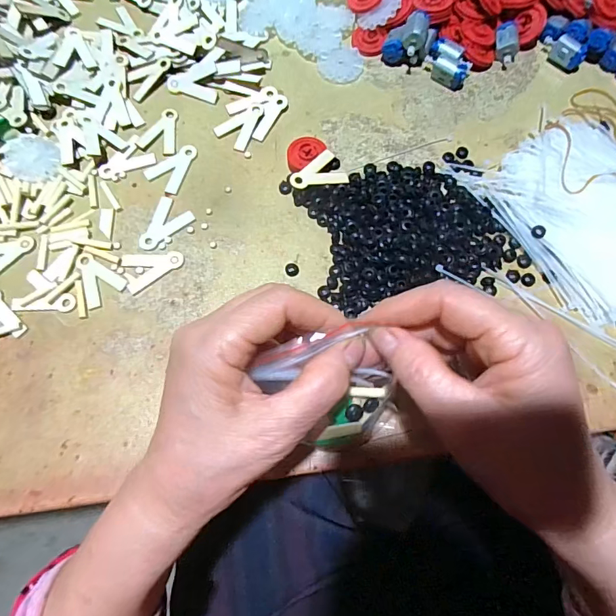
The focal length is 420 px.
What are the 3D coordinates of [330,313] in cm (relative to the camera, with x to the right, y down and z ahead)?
(1.1, 0.3, 20.4)

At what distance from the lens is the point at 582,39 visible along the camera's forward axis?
36.0 centimetres

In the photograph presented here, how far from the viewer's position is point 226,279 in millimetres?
315

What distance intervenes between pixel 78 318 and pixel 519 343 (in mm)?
284

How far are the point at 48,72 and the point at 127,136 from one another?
8.5 cm

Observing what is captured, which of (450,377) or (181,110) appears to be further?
(181,110)

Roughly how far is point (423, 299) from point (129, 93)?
321mm

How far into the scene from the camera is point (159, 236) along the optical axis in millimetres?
323

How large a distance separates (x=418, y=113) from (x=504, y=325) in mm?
252

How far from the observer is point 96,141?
1.110 feet

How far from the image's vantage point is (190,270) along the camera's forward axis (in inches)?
12.42

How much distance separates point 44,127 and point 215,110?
0.142 metres

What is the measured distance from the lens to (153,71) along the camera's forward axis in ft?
1.192

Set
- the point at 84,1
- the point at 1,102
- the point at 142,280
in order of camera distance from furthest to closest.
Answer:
the point at 84,1 > the point at 1,102 > the point at 142,280

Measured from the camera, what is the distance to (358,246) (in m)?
0.306

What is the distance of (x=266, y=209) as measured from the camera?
0.330m

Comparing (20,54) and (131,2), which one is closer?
(20,54)

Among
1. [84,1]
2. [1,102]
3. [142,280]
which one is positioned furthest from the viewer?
[84,1]

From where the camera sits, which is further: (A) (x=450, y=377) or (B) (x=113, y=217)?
(B) (x=113, y=217)

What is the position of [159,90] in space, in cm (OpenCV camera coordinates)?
(-12.8, -18.7, 36.3)

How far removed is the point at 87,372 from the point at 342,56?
33.1 cm

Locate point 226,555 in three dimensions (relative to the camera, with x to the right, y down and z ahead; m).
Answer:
(-0.066, 0.201, 0.342)

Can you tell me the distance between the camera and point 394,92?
0.363m
